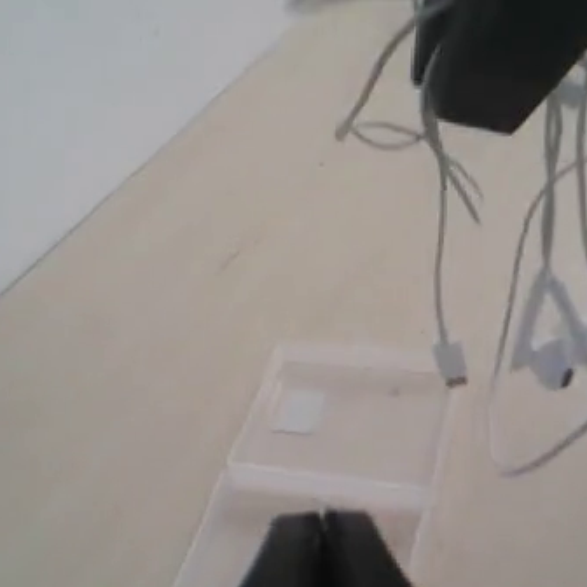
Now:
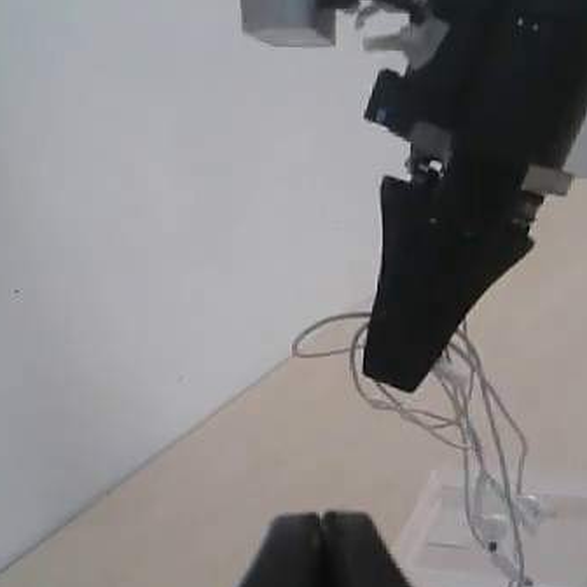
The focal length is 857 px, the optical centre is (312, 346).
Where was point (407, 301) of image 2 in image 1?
moved
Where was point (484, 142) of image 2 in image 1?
moved
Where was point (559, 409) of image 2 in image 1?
[404, 271]
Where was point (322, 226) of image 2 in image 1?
[142, 42]
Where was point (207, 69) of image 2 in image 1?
out of view
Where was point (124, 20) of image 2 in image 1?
out of view
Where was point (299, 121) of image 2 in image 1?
out of view
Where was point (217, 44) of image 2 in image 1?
out of view
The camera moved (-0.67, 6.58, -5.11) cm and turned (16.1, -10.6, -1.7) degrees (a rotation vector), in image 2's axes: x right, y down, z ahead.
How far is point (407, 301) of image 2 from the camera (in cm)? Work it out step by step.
Same point in image 1: it moved, so can't triangulate
Depth ≈ 31.2 cm
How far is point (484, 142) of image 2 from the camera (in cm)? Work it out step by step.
Same point in image 1: it moved, so can't triangulate
Depth ≈ 28.2 cm
